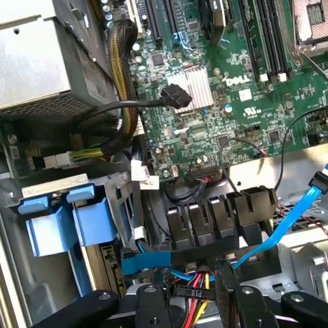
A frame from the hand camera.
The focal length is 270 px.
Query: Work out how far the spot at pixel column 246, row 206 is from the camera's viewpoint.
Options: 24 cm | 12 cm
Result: 24 cm
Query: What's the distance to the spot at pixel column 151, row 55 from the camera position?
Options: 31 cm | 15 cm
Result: 31 cm
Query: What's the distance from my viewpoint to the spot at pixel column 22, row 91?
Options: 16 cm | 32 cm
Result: 16 cm
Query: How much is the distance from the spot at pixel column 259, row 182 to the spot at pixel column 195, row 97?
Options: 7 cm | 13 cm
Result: 13 cm
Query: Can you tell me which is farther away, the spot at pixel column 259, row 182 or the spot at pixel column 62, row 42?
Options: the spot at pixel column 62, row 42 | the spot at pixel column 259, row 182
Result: the spot at pixel column 259, row 182
